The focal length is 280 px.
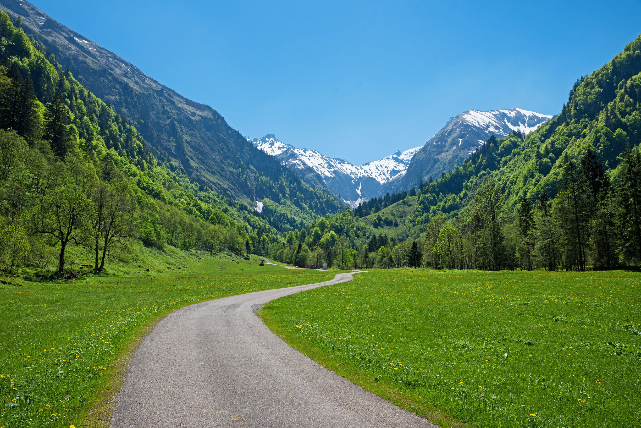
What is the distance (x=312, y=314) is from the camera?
23.1 metres

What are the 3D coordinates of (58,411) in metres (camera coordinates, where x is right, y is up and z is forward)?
(-7.36, -5.57, 8.01)

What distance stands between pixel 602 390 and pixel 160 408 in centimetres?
1418

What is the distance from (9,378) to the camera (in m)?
9.97

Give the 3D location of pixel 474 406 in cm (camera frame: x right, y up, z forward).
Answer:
(459, -574, 840)

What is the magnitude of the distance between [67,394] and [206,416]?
503 cm

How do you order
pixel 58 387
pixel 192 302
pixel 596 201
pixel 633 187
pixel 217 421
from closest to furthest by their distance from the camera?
1. pixel 217 421
2. pixel 58 387
3. pixel 192 302
4. pixel 633 187
5. pixel 596 201

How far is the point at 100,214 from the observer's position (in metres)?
56.3

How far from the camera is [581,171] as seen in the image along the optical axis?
5309 centimetres

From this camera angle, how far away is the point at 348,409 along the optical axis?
8.34 m

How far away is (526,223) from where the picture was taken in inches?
2800

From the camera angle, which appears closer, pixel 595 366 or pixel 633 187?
pixel 595 366

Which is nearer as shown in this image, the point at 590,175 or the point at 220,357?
the point at 220,357

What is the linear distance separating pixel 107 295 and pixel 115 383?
98.1ft

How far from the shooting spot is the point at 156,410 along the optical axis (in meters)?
8.19

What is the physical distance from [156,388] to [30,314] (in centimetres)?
2154

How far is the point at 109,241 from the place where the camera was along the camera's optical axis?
59.1m

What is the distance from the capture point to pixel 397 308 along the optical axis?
24.6 m

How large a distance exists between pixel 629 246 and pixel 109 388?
66055mm

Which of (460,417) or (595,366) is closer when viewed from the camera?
(460,417)

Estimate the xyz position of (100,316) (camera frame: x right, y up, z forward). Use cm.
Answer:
(-1687, -789, 2189)

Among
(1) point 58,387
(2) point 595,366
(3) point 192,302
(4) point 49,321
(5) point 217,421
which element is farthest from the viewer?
(3) point 192,302

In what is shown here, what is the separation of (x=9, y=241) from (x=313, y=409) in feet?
178
